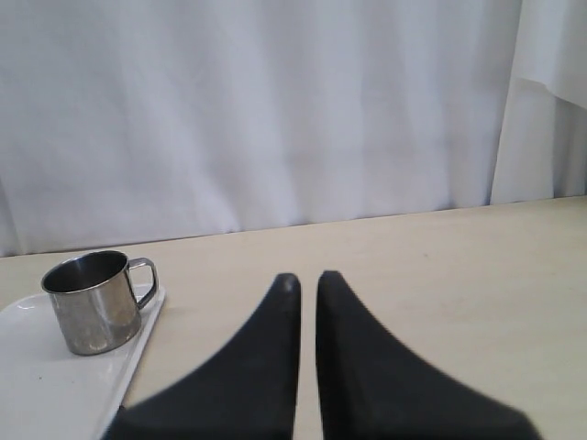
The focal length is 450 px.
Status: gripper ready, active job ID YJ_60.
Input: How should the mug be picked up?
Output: Grip it by the handle or rim and keep it upright in case there is something inside.
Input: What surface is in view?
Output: It is a light wooden tabletop.
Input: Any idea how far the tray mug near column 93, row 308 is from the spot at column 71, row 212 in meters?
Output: 0.296m.
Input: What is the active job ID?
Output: YJ_60
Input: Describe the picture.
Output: A shiny metal mug sits on a white tray at the left of a light wooden table, with a white curtain behind and dark gripper fingers in front.
